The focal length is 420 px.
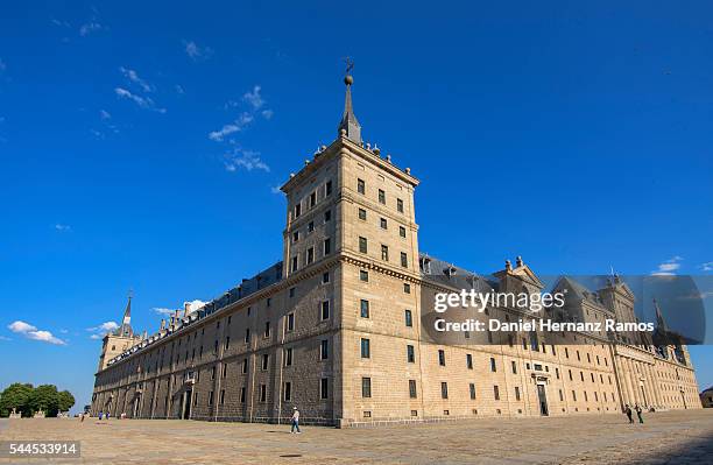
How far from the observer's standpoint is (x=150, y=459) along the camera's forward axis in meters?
12.1

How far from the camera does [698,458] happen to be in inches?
434

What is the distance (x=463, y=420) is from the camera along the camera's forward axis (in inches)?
1532

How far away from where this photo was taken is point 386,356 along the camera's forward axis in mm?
34812

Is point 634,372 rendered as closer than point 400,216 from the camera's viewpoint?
No

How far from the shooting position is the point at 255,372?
41.8 metres

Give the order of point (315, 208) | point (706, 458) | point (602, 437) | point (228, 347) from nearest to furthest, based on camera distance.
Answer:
point (706, 458)
point (602, 437)
point (315, 208)
point (228, 347)

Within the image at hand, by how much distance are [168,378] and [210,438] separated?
4999 cm

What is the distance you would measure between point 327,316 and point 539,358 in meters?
34.7

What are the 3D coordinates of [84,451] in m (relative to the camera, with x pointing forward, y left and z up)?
(14.52, 9.50, -7.65)

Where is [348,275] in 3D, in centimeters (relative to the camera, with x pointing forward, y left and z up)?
(3472, 63, -360)

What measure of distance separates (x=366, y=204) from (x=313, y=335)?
504 inches

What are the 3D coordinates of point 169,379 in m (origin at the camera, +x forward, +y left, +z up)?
(63.25, 28.45, -22.33)

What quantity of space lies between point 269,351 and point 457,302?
20592mm

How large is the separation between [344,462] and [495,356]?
40.3 metres

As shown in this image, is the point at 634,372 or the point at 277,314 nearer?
the point at 277,314

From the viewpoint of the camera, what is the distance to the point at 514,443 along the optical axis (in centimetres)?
1659

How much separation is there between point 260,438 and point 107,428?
20821mm

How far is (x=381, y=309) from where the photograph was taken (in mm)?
36312

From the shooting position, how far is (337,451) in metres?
14.8

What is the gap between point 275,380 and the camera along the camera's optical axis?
125 feet

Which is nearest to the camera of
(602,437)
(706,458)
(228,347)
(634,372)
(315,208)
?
(706,458)

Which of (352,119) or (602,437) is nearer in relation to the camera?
(602,437)
